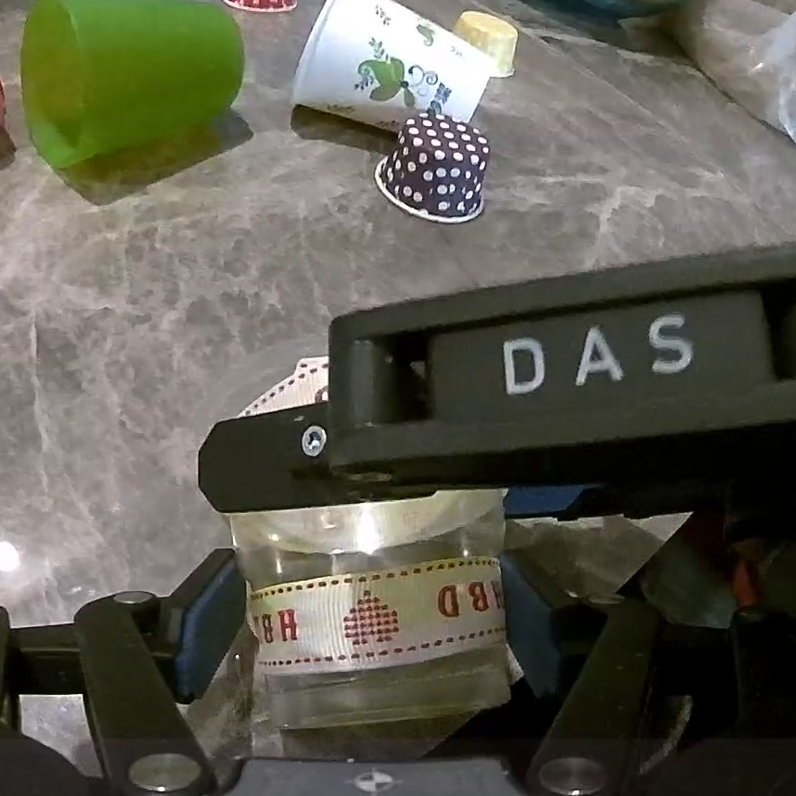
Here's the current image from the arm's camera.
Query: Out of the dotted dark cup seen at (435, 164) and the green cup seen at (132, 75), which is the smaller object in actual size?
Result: the dotted dark cup
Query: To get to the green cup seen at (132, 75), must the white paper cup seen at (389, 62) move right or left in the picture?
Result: left
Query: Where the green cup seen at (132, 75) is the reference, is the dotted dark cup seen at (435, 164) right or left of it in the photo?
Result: right
